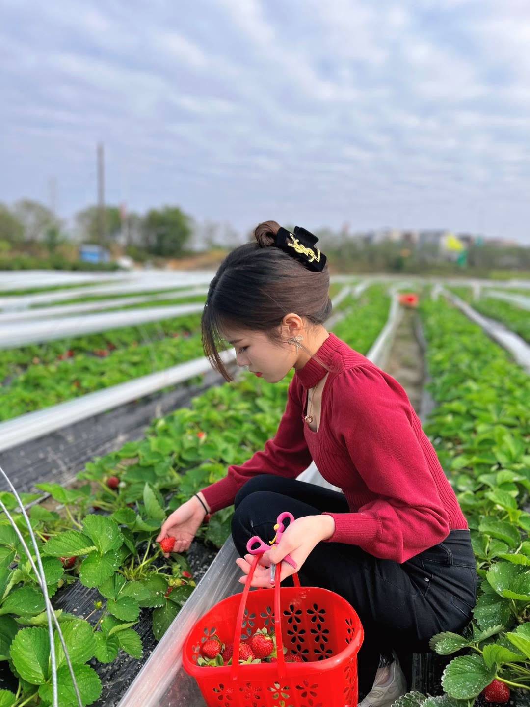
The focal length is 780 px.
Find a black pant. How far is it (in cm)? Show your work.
Location: (367, 576)
Edges: (238, 493), (463, 627)
Span in pixels = sqrt((463 - 238)^2 + (627 - 493)^2) = 262 px
Actual span: about 44.3 cm
Distance from the camera = focal length * actual span / span in pixels = 780 * 44.3 / 262 = 131.9 cm
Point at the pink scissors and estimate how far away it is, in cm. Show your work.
Location: (263, 546)
Edges: (271, 583), (285, 510)
Span in pixels = sqrt((285 - 271)^2 + (583 - 510)^2) = 74 px
Actual span: about 11.7 cm
Distance from the camera = focal length * actual span / span in pixels = 780 * 11.7 / 74 = 123.3 cm
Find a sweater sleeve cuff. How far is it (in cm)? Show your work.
Location: (355, 528)
Edges: (322, 515), (380, 530)
Span in pixels = sqrt((380 - 322)^2 + (530 - 515)^2) = 60 px
Actual span: about 9.3 cm
Distance from the camera = focal length * actual span / span in pixels = 780 * 9.3 / 60 = 120.9 cm
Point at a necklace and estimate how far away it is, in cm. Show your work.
Location: (309, 414)
Edges: (307, 423), (319, 380)
Span in pixels = sqrt((319 - 307)^2 + (423 - 380)^2) = 45 px
Actual span: about 8.2 cm
Distance from the camera = focal length * actual span / span in pixels = 780 * 8.2 / 45 = 142.1 cm
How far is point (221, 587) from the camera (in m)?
1.453
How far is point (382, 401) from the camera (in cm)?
124.7
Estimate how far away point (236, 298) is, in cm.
128.5
